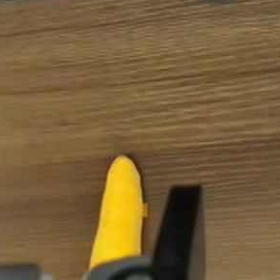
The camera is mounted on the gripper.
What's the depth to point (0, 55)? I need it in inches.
Maybe 17.9 inches.
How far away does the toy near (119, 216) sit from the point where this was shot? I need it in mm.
Looks like 429 millimetres.
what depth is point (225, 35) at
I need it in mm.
About 421 millimetres.
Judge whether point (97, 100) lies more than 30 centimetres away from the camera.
Yes.
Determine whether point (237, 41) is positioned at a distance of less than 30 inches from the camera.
Yes.
